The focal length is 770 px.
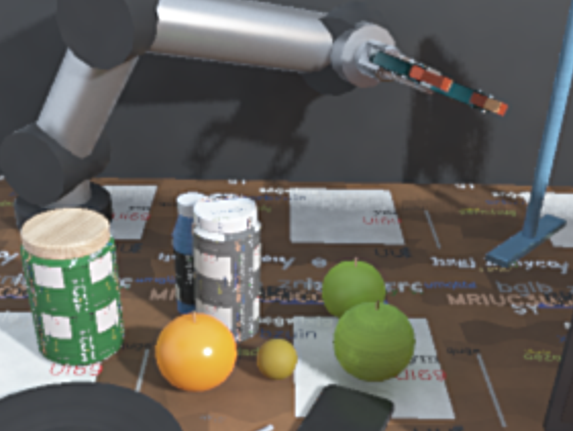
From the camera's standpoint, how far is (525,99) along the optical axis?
1.142 metres

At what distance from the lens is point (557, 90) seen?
91.7 centimetres

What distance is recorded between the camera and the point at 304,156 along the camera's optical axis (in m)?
1.176

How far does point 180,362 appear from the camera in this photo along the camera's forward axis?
68.5 centimetres

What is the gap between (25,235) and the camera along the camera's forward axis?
2.319 feet

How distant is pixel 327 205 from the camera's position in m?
1.101

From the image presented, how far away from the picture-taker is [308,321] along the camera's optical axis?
0.835 m

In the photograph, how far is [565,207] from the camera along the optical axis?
111.4cm

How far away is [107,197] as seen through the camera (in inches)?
40.35

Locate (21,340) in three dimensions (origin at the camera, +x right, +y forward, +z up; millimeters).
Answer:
(-275, 790, -129)
